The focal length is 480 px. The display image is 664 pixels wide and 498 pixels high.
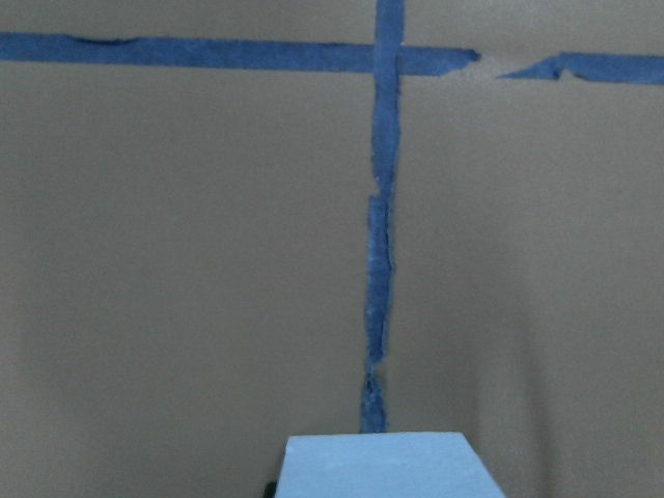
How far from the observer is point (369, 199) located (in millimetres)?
168

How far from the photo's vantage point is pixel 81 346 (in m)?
0.167

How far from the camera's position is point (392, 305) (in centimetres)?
16.7

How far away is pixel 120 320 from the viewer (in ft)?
0.547

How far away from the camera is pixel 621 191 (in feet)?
0.551

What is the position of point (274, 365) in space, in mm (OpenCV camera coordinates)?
(-21, 41, 167)

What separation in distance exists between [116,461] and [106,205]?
0.089 metres

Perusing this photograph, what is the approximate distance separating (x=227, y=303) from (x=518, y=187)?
0.109m

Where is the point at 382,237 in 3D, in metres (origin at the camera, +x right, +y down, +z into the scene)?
(0.017, -0.004, 0.167)

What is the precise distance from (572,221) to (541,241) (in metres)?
0.013

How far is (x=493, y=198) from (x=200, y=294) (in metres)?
0.107

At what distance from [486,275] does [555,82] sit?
0.236ft

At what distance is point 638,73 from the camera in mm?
168

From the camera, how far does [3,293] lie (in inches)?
6.56

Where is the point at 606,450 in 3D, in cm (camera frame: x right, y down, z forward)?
(9.6, 7.1, 16.7)

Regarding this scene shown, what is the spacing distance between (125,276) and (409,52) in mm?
126

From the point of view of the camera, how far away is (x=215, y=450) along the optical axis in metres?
0.167

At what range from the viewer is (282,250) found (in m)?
0.167
